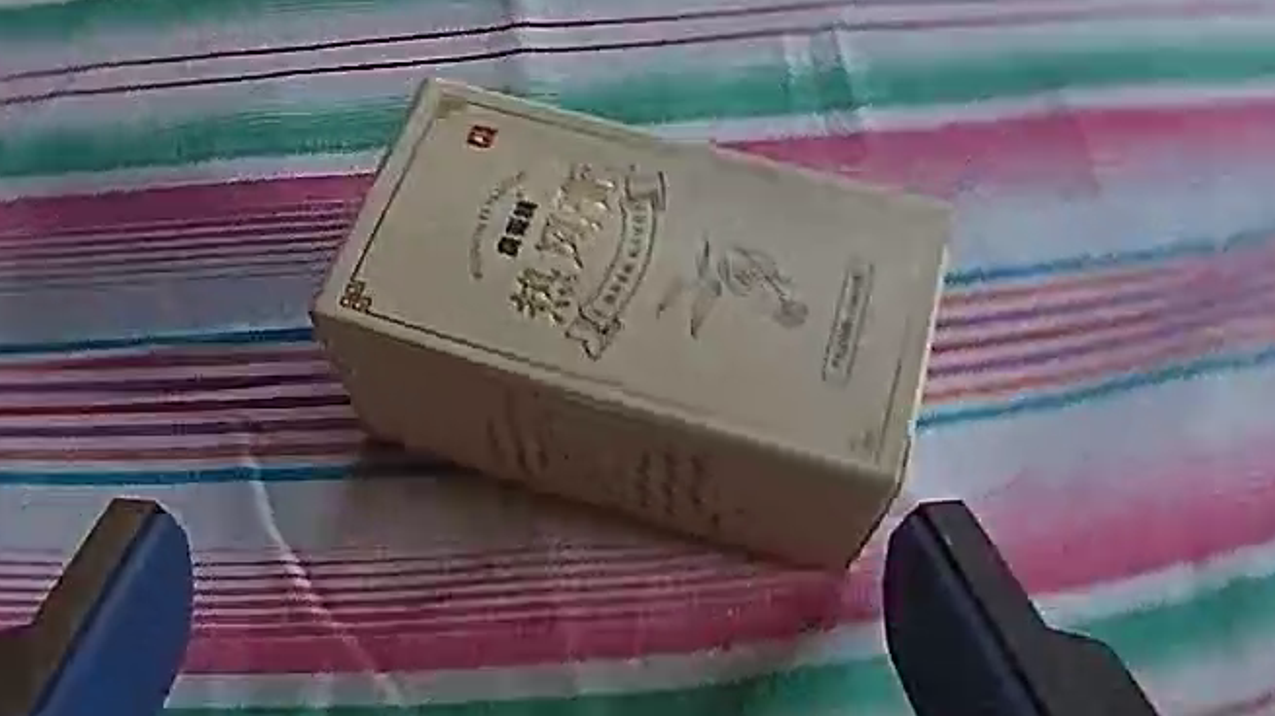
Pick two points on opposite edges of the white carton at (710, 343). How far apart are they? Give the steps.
Actual size ≈ 9.6 cm
Opposite edges: (340, 253), (917, 394)
Apparent size = √((917 − 340)² + (394 − 253)²) = 594 px
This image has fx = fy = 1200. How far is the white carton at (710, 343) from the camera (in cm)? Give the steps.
Depth = focal length × actual size ÷ apparent size = 1200 × 9.6 ÷ 594 = 19.4 cm
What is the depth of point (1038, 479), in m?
0.216
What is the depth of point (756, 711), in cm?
19.5
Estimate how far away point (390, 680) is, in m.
0.202
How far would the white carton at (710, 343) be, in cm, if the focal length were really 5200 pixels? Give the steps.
Depth = focal length × actual size ÷ apparent size = 5200 × 9.6 ÷ 594 = 84.0 cm
